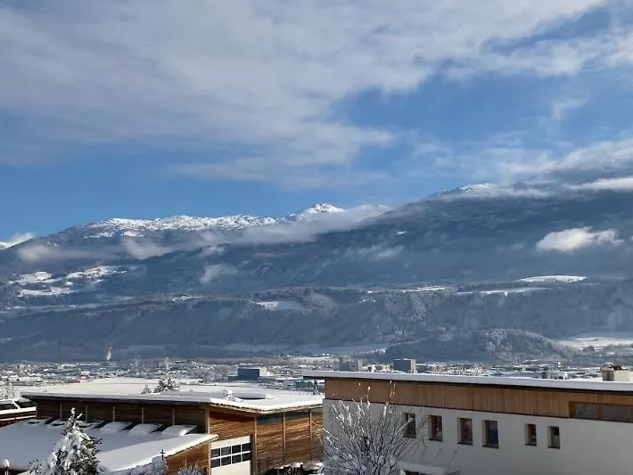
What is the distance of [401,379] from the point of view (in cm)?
2728

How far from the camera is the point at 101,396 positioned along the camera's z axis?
3681 centimetres

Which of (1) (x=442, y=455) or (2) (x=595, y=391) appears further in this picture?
(1) (x=442, y=455)

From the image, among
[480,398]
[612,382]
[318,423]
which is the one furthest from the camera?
[318,423]

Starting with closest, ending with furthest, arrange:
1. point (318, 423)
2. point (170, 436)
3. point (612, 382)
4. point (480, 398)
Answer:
point (612, 382)
point (480, 398)
point (170, 436)
point (318, 423)

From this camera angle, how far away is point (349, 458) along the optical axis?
936 inches

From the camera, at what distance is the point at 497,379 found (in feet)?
78.6

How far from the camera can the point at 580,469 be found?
20988 millimetres

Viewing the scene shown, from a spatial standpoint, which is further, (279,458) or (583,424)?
(279,458)

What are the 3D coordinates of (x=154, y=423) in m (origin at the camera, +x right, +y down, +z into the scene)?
(-7.93, 9.22, 33.71)

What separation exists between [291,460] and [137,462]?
10364mm

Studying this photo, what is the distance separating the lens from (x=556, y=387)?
21.7m

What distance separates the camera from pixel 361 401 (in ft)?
90.5

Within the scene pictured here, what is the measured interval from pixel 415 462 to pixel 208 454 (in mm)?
10423

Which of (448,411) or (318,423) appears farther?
(318,423)

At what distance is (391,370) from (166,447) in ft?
35.3

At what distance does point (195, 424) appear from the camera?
107ft

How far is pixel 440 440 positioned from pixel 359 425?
11.8 ft

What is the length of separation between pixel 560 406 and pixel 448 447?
520cm

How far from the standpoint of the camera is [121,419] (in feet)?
117

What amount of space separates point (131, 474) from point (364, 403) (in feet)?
31.8

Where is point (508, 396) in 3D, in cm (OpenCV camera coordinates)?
(687, 567, 2358)

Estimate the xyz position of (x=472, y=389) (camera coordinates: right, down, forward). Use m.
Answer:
(5.86, 5.74, 24.92)
